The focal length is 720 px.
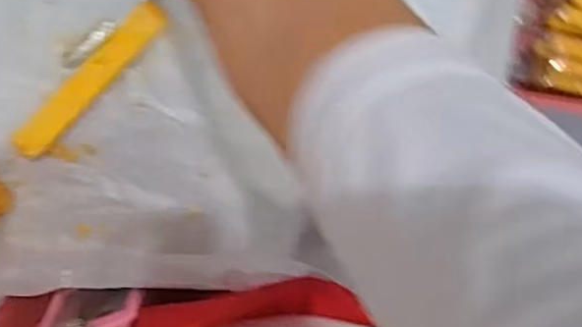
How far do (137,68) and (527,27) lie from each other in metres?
0.645

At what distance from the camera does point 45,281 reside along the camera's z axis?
1.443 feet

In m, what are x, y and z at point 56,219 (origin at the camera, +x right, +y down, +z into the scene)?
(-0.154, 0.036, 0.474)

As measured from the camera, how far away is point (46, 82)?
0.466 m

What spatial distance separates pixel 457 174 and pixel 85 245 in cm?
33.9

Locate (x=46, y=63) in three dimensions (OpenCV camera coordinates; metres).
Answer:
(-0.160, -0.066, 0.466)

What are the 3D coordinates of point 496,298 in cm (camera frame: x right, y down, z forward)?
(4.6, 3.0, 16.6)

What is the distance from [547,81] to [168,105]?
631mm

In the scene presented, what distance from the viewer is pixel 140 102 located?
467 millimetres

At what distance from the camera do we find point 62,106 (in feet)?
1.479

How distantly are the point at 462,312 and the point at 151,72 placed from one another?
0.333 meters

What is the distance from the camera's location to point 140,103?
1.533ft

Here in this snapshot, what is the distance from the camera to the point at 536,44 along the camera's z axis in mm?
938

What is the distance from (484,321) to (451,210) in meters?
0.027

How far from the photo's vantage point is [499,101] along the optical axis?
0.204 meters

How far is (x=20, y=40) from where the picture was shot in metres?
0.461

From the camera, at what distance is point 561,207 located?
0.566 ft

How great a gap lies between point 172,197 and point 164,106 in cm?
6.1
